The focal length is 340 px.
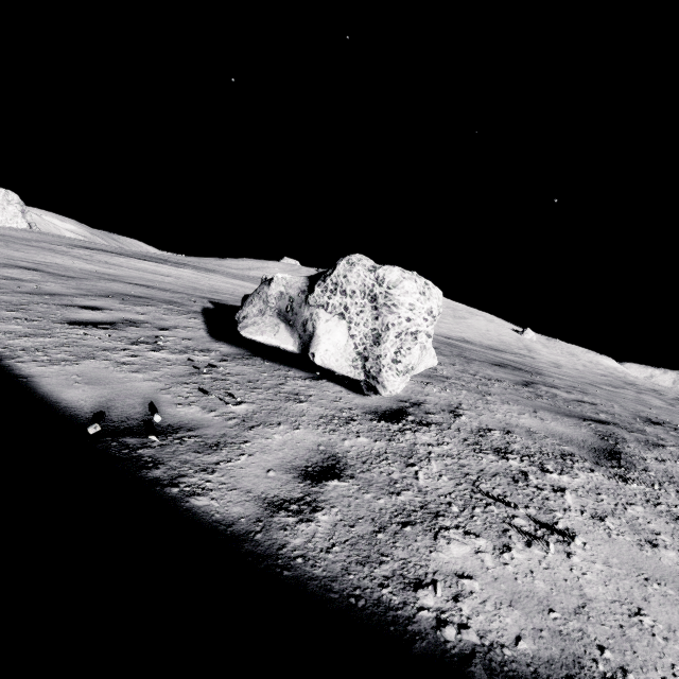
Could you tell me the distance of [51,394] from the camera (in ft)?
8.19

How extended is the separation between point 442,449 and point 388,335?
1.06m

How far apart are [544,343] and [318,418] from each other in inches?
3426

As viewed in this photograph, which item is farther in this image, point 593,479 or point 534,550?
point 593,479

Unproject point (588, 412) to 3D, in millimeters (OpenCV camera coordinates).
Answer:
(4053, 1184, 5531)

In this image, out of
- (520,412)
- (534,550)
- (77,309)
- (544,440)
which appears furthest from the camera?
(77,309)

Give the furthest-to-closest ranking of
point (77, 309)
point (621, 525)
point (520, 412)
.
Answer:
point (77, 309) > point (520, 412) > point (621, 525)

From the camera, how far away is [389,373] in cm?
319

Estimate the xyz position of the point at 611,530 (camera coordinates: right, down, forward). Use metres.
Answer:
(1.69, 1.19, 2.11)

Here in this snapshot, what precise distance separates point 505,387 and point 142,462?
19.8 ft

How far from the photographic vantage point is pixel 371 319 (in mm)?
3150

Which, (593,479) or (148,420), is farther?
(593,479)

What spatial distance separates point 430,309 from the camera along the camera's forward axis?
319 cm

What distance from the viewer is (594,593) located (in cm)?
157

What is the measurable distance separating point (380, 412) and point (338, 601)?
211cm

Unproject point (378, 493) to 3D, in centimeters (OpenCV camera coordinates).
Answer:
(23, 91, 200)

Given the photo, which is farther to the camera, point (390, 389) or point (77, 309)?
point (77, 309)

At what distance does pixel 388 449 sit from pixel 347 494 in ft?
2.42

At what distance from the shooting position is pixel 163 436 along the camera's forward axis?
2170 mm

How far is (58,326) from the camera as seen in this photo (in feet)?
13.6

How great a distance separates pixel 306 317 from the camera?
3.40 m

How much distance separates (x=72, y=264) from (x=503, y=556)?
577 inches

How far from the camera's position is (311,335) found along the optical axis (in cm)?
328
